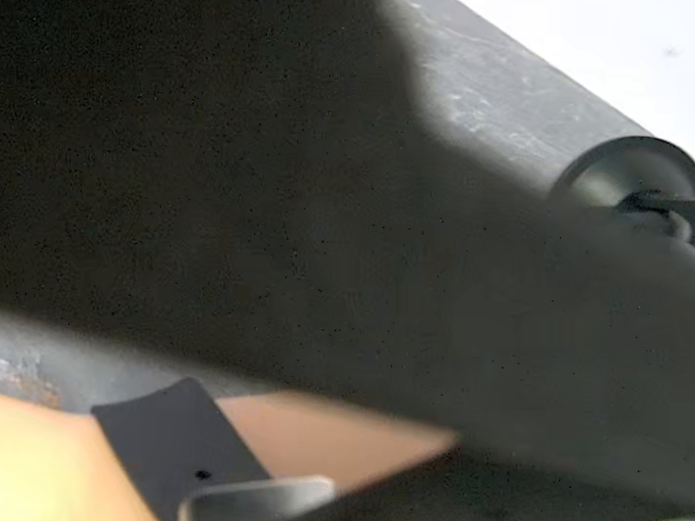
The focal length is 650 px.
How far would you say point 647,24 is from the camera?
0.52 metres

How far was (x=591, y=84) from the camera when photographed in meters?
0.54

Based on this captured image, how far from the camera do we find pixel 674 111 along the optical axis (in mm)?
514

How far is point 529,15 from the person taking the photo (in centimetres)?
56.5
